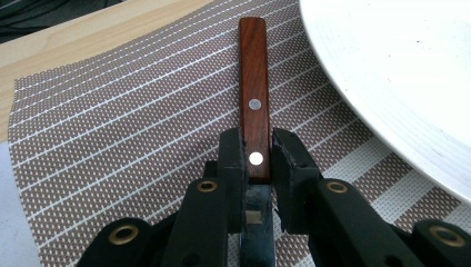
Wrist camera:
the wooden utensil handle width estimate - 1 cm.
